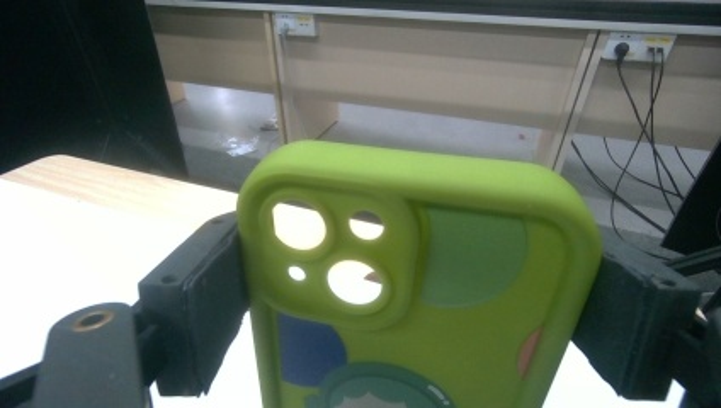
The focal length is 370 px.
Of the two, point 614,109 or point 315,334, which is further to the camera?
point 614,109

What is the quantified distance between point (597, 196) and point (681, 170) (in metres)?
0.31

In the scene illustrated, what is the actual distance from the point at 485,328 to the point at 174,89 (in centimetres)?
286.7

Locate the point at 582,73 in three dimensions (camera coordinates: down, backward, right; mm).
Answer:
(-449, -1247, 759)

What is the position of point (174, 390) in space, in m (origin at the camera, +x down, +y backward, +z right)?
(0.037, -0.074, -0.037)

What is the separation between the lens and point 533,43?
1274mm

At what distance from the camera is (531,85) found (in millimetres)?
1356

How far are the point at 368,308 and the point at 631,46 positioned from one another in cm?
143.5

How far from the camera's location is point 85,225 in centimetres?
36.7

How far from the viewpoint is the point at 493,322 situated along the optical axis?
84 millimetres

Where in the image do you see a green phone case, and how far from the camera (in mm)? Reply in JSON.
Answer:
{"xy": [417, 288], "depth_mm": 84}

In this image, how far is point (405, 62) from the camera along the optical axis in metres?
1.46

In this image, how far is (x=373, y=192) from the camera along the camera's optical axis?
76mm

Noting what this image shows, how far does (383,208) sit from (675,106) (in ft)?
5.05

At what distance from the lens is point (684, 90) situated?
45.44 inches

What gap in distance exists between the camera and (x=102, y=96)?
127.4cm

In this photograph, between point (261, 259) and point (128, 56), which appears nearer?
point (261, 259)

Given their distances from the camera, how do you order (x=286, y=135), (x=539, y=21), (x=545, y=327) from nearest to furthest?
(x=545, y=327) < (x=539, y=21) < (x=286, y=135)
